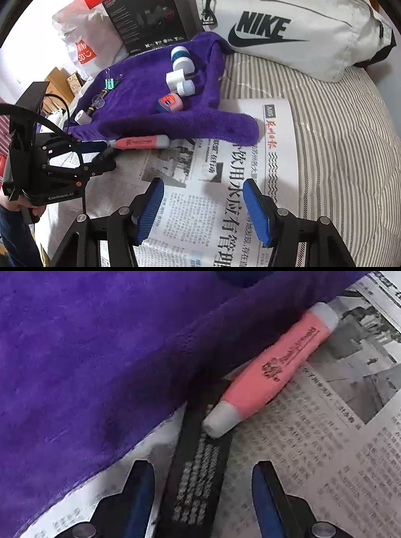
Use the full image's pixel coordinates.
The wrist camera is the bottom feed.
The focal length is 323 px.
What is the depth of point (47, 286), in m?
0.168
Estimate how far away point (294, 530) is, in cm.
7.9
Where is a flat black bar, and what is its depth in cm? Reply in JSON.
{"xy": [196, 459], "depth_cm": 11.9}
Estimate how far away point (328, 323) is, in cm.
14.3
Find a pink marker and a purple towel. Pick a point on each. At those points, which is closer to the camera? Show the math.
Pink marker: pixel (271, 369), depth ≈ 12.7 cm
Purple towel: pixel (50, 317), depth ≈ 15.9 cm
Depths: 12.7 < 15.9
Closer to the camera: pink marker
